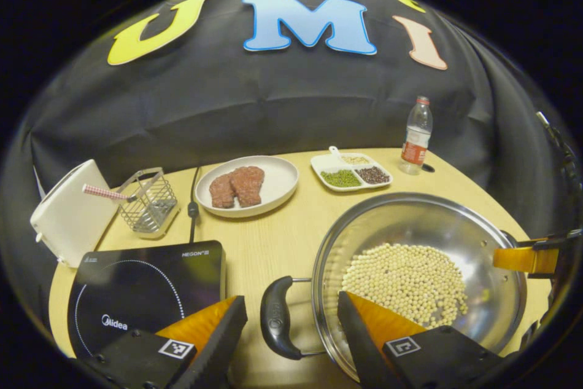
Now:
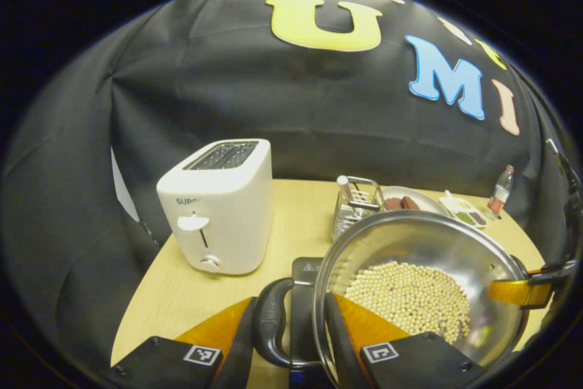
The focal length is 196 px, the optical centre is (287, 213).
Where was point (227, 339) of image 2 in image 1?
on the gripper
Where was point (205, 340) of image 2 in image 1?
on the gripper
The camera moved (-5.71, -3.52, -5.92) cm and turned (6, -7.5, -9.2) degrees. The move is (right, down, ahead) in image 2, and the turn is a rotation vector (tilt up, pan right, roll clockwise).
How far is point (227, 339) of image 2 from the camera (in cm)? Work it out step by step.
Match in image 1: it moves with the camera, so can't triangulate
Depth by eye ≈ 8.1 cm
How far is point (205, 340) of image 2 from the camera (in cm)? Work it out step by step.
Match in image 1: it moves with the camera, so can't triangulate
Depth by eye ≈ 7.7 cm
